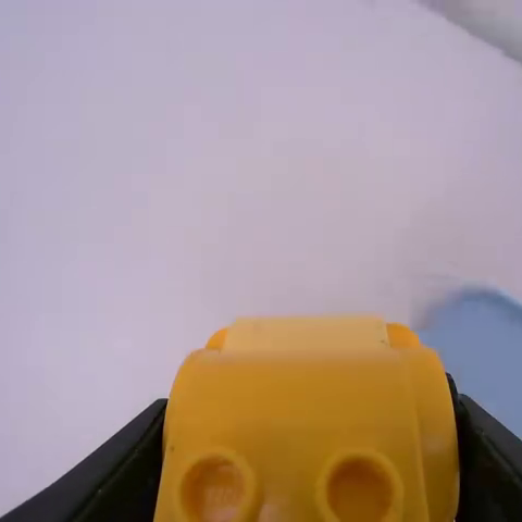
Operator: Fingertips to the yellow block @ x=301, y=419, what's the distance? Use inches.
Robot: roughly 1.1in
